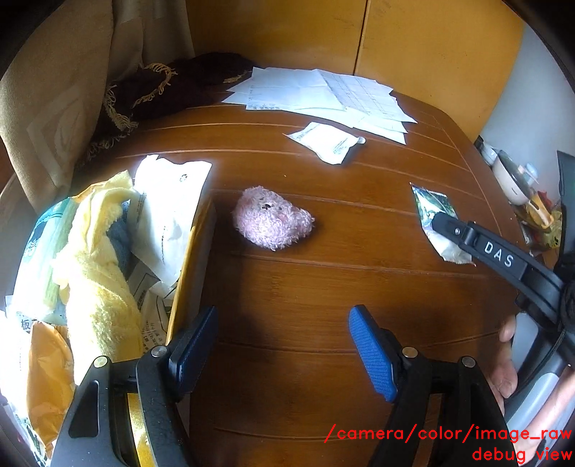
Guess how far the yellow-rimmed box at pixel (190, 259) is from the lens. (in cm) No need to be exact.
12

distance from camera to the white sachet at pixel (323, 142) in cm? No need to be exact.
23

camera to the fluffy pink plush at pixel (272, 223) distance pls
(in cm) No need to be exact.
14

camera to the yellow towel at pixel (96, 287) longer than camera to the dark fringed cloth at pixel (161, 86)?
No.

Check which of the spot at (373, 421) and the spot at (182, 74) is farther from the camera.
spot at (182, 74)

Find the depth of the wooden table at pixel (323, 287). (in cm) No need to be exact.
16

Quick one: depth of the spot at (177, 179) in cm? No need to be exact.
13

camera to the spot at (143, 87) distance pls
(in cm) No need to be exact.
24

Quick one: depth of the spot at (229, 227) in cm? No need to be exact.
18

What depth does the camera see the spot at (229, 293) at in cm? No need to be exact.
15

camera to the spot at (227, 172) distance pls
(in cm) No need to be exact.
21

